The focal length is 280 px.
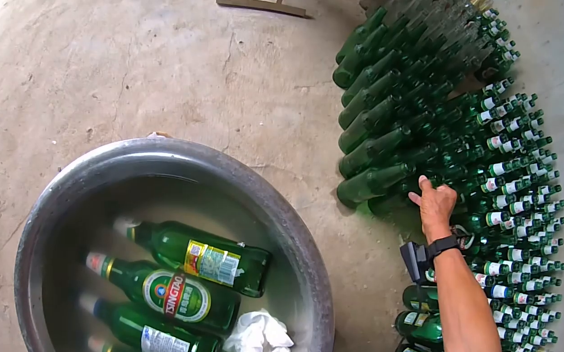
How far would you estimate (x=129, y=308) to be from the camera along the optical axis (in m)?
0.318

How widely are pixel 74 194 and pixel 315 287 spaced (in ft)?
1.138

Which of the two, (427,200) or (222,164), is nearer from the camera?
(222,164)

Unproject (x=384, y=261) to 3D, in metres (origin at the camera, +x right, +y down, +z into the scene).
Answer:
(0.276, 0.228, 0.688)

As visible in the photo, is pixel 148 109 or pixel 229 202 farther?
pixel 148 109

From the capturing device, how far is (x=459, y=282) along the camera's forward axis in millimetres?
308

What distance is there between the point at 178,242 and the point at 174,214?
6.2cm

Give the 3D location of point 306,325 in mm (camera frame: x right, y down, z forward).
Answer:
(31, 198, 331)

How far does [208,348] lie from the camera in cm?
33.0

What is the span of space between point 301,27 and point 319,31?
66mm

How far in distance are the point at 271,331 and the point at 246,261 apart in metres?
0.103

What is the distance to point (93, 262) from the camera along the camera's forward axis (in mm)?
319

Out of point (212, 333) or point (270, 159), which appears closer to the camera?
point (212, 333)

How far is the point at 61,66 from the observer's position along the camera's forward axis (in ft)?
2.010

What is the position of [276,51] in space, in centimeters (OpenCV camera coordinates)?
(-1.8, -38.1, 78.9)

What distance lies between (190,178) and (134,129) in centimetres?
39.5

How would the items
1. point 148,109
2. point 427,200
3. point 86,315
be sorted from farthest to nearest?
1. point 148,109
2. point 427,200
3. point 86,315

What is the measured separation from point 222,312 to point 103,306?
18.4 centimetres

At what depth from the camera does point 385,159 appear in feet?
1.954

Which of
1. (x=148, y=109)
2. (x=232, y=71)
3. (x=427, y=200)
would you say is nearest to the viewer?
(x=427, y=200)

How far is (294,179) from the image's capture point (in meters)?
0.693

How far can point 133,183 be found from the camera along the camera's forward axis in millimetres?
384

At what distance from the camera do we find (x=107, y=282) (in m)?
0.321
